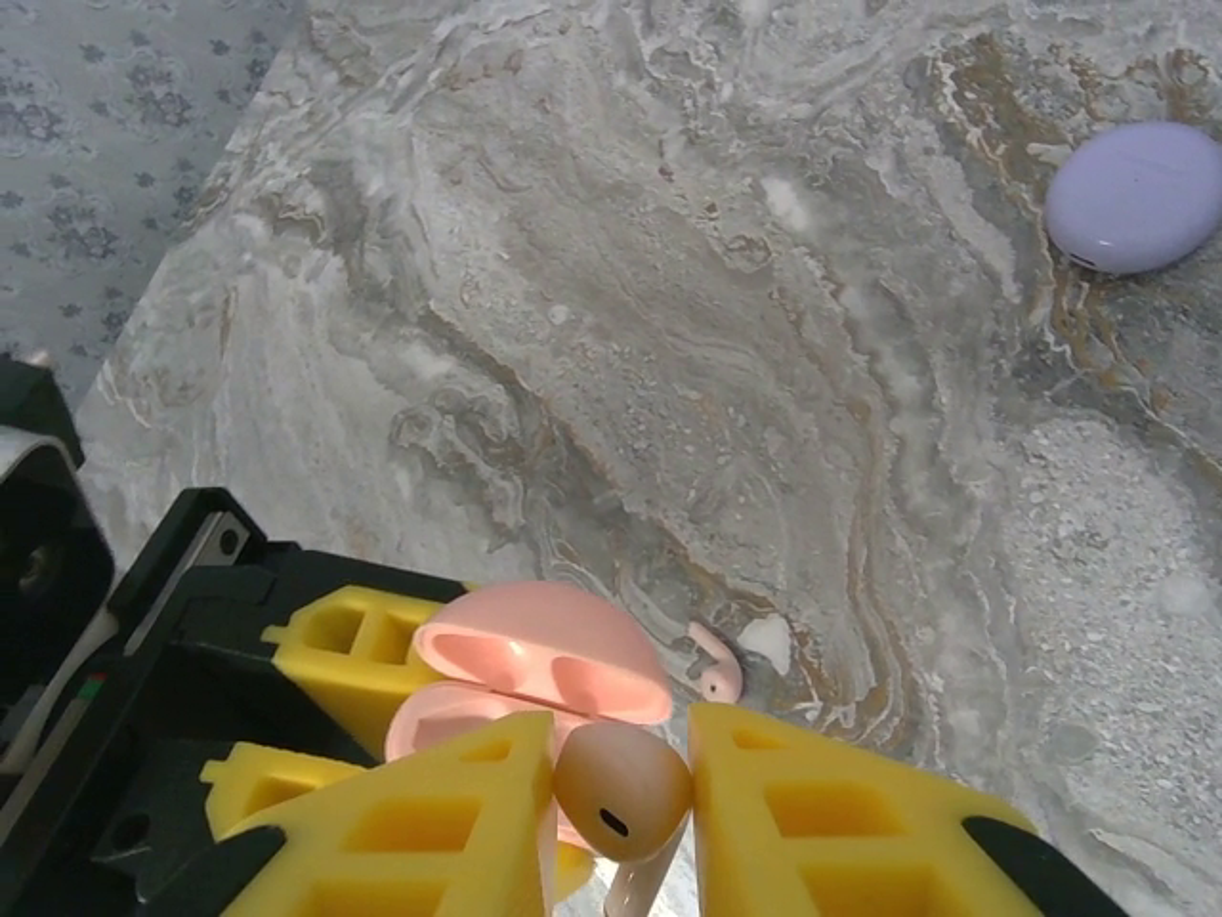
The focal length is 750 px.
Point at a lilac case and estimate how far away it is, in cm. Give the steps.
Location: (1135, 199)
Opposite edges: (1133, 125), (1133, 272)
Span in the image = 272 - 125 = 147 px
Actual span ≈ 4.9 cm
Depth = focal length * actual span / span in the image = 750 * 4.9 / 147 = 25.0 cm
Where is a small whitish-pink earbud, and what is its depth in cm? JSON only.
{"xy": [722, 677], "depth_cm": 27.1}
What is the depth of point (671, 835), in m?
0.08
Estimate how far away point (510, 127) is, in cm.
40.7
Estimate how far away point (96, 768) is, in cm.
12.9
